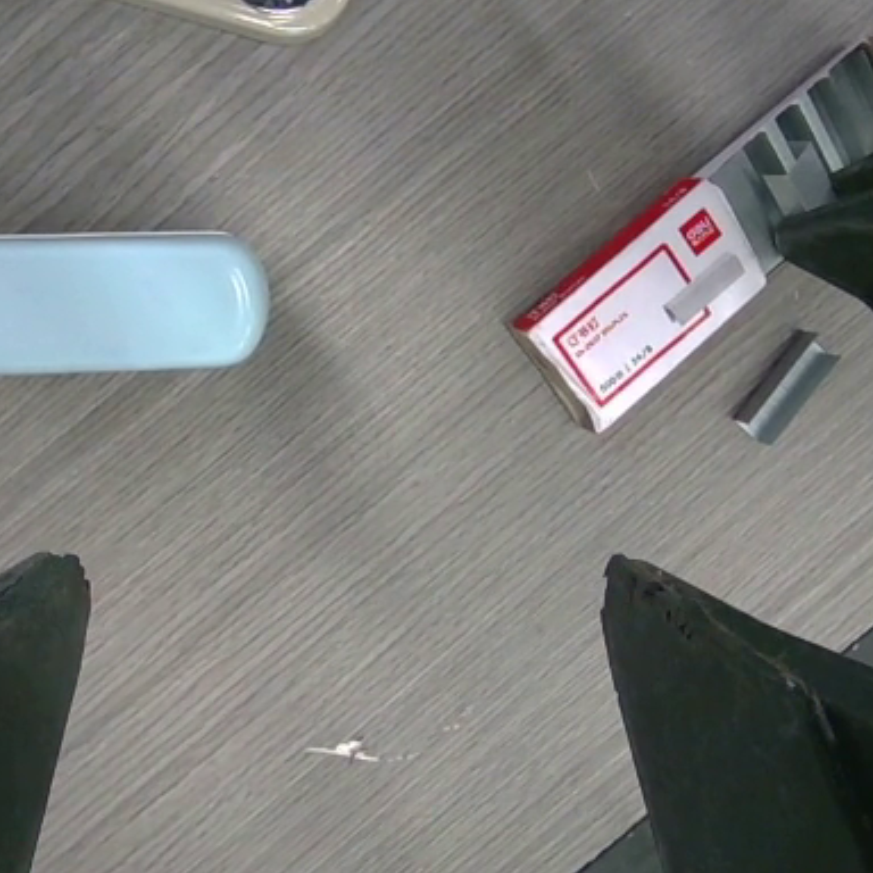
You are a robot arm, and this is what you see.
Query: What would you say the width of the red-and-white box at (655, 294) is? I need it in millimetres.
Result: I'd say 41 mm.
